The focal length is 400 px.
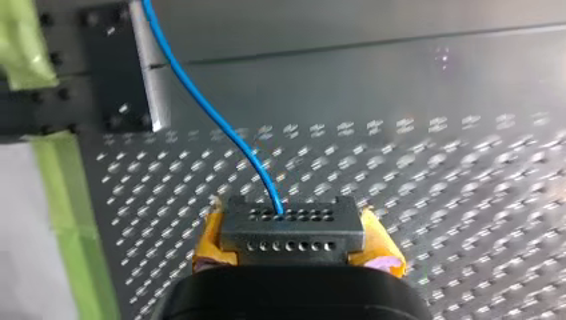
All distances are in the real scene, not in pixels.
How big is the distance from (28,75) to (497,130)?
0.36m

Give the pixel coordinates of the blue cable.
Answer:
[207,108]

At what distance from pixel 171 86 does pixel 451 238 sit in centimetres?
23.4

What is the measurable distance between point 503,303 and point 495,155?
10.8cm

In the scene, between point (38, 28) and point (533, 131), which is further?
point (38, 28)

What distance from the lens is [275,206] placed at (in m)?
0.12

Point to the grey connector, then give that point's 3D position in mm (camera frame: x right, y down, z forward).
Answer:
(290, 227), at (2, 16, 113)

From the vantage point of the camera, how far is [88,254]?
14.96 inches

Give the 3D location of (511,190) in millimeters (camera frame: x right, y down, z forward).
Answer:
(147, 12, 262)

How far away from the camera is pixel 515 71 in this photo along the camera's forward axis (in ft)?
0.80

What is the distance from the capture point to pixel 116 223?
362 millimetres

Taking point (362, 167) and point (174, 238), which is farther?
point (174, 238)

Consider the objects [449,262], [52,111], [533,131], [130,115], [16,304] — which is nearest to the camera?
[533,131]

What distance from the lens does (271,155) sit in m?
0.30

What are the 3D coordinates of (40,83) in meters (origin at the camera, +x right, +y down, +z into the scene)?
(-0.206, -0.074, 0.341)

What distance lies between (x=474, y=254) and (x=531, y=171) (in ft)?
0.22

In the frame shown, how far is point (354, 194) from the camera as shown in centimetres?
29.2

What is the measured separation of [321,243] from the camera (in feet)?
0.37

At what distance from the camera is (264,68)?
286mm
